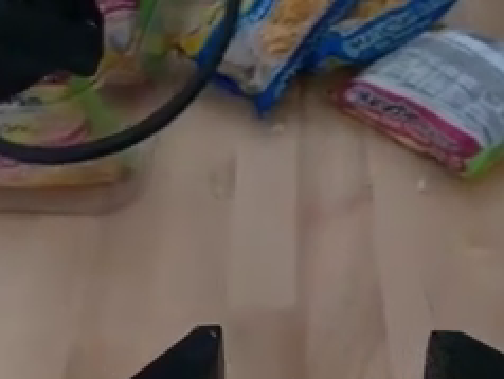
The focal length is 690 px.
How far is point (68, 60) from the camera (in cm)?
31.8
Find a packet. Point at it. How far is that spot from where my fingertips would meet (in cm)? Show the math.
Where the fingertips would meet: at (335, 363), depth: about 11.0 cm
Packet: at (458, 96), depth: about 45.2 cm
Ahead = object depth - fingertip depth = 45.2 - 11.0 = 34.2 cm
Right of the fingertips: about 11.3 cm
Down from the fingertips: about -11.6 cm
Straight-line distance = sqrt(ahead^2 + right^2 + down^2) = sqrt(34.2^2 + 11.3^2 + (-11.6)^2) = 37.8 cm
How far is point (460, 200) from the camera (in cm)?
44.3
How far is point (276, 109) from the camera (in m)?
0.521
